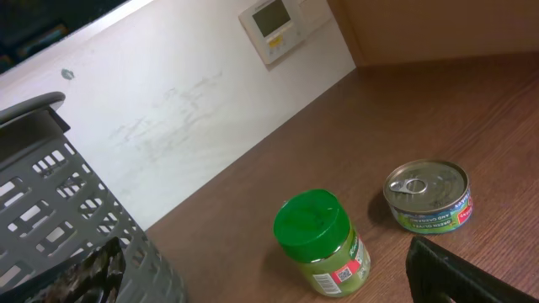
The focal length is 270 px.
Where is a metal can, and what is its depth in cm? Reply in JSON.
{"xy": [427, 185], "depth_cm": 27.1}
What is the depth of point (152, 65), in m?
0.535
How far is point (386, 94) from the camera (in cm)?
53.4
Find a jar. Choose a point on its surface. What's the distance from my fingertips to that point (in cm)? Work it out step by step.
Where the fingertips would meet: pixel (266, 250), depth ≈ 9.5 cm
Jar: pixel (318, 239), depth ≈ 22.2 cm
Ahead = object depth - fingertip depth = 22.2 - 9.5 = 12.7 cm
Right of the fingertips ≈ 4.2 cm
Down from the fingertips ≈ 3.8 cm
Straight-line distance = sqrt(ahead^2 + right^2 + down^2) = sqrt(12.7^2 + 4.2^2 + 3.8^2) = 13.9 cm
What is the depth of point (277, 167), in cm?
52.9
